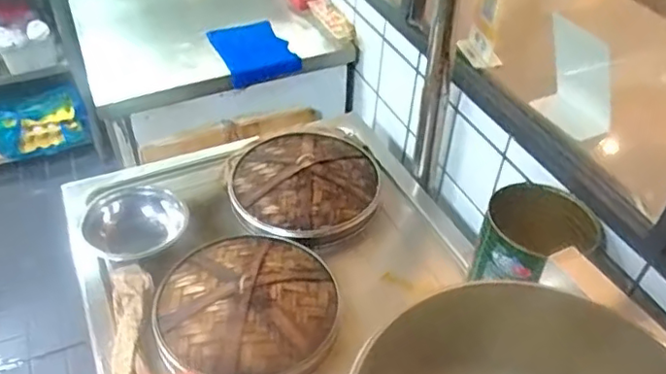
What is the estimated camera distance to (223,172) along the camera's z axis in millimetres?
1174

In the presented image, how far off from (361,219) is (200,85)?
0.51 m

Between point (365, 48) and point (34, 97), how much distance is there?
1243mm

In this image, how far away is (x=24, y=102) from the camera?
1.97 metres

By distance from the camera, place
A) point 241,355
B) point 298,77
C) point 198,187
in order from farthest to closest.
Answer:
point 298,77
point 198,187
point 241,355

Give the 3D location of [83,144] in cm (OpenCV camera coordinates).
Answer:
(-91.0, -15.5, 210.2)

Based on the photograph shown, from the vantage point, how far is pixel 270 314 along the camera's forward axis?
846 millimetres

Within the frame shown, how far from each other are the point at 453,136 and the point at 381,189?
0.19 metres

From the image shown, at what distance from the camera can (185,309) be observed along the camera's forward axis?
0.87 m

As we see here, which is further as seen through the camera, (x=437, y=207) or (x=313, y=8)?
(x=313, y=8)

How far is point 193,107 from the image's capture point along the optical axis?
51.83 inches

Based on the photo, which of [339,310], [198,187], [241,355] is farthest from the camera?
[198,187]

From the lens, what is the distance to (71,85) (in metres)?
2.00

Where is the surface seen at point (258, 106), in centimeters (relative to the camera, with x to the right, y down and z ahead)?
(-17.9, -19.3, 140.8)

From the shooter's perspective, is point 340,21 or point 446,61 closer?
point 446,61

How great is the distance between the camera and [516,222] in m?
0.91

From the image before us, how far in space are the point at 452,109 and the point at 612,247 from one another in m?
0.39

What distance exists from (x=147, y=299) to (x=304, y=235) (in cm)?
28.2

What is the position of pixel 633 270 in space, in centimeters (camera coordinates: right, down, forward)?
(40.6, 11.3, 82.1)

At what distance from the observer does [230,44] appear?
1.39 m

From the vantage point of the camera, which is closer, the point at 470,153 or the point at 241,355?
the point at 241,355

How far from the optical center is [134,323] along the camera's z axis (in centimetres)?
87.7

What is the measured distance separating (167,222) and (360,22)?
698 millimetres
